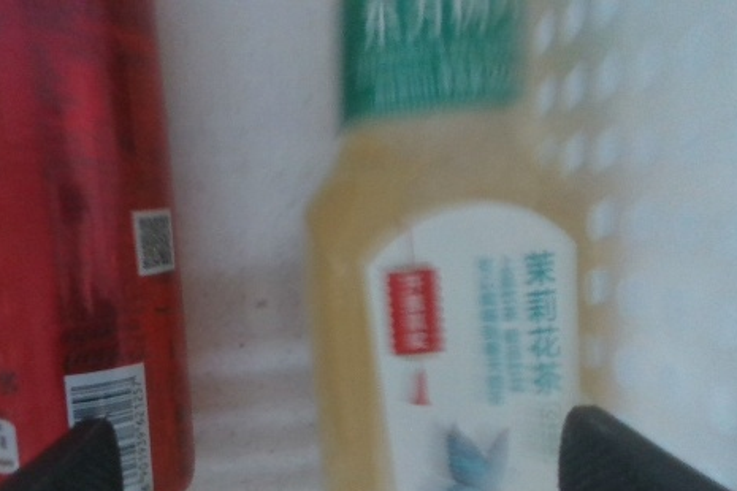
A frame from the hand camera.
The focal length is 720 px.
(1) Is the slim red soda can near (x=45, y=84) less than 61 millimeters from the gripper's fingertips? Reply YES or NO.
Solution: NO
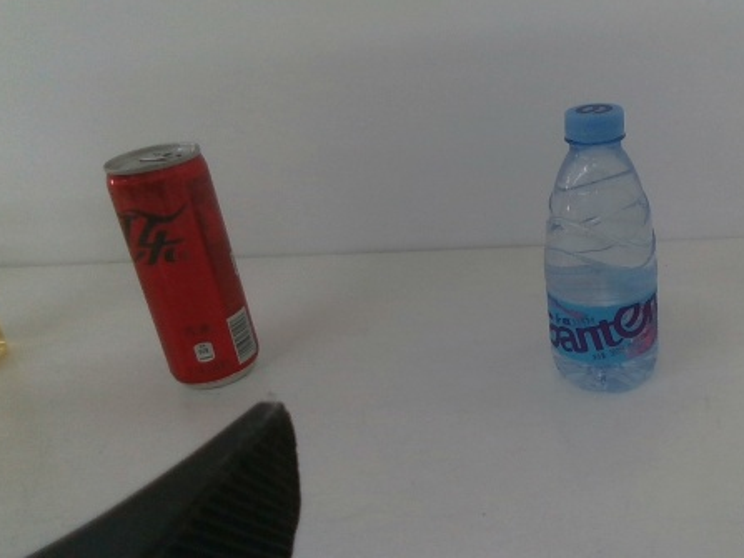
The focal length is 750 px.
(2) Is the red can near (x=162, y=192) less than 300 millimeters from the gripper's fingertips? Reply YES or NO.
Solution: NO
